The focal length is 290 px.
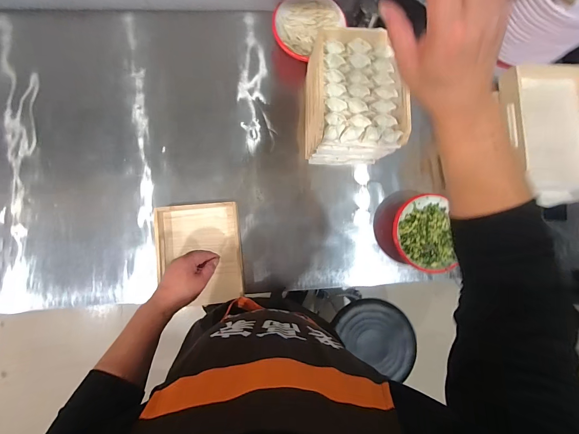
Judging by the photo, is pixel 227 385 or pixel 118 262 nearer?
pixel 227 385

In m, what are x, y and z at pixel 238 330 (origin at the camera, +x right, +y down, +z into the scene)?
(-0.075, 0.168, 0.433)

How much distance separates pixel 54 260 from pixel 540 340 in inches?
37.21

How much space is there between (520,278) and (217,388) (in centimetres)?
34.5

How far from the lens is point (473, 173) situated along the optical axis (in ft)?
1.060

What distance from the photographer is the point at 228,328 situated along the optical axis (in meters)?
0.447

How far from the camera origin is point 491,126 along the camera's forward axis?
0.302m

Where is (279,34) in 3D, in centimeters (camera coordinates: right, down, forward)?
(-2.7, -48.4, 77.5)

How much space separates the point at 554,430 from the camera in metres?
0.247

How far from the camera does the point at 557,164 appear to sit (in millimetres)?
654

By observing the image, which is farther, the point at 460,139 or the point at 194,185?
the point at 194,185

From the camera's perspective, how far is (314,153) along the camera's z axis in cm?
72.3

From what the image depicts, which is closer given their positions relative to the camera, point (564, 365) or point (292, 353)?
point (564, 365)

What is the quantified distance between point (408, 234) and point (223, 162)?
0.516 m

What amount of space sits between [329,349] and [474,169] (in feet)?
0.966

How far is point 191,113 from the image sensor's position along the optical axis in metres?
0.834

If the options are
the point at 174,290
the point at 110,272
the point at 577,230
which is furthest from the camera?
the point at 577,230

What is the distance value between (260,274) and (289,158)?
31.7 cm

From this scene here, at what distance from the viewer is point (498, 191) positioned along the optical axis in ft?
1.048

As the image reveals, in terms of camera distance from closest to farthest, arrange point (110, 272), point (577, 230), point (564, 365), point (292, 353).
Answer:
point (564, 365) < point (292, 353) < point (110, 272) < point (577, 230)

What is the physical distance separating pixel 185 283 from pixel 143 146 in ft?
1.537

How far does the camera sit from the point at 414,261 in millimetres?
738

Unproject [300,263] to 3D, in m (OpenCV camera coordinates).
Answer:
(0.029, 0.125, 0.780)
